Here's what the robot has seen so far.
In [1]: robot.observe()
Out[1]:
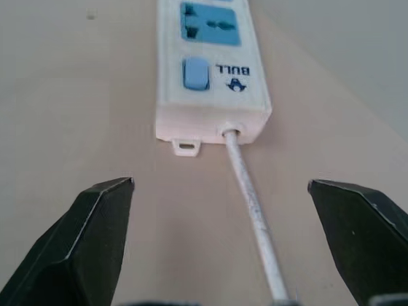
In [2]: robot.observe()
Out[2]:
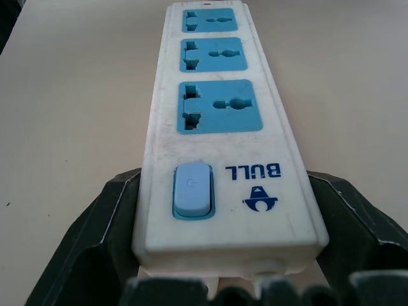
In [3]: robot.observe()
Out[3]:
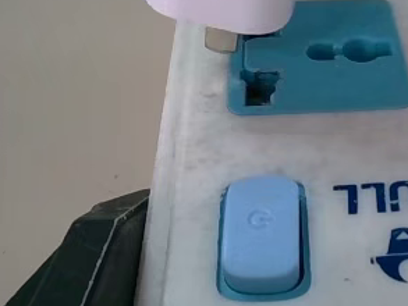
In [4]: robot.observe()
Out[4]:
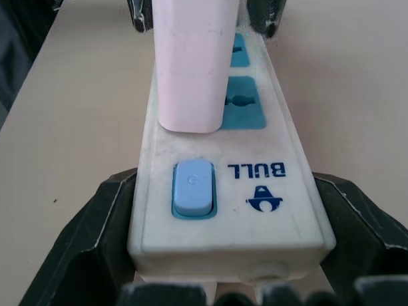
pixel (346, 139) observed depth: 0.136 m.
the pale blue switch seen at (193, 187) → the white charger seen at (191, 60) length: 0.036 m.
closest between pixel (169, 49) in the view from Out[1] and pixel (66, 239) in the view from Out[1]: Pixel (66, 239) in the view from Out[1].
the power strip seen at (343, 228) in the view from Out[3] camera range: 0.073 m.
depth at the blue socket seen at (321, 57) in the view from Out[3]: 0.098 m.
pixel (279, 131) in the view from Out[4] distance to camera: 0.093 m.
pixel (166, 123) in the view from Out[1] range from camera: 0.154 m.
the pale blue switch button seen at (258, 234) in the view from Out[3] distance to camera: 0.073 m.
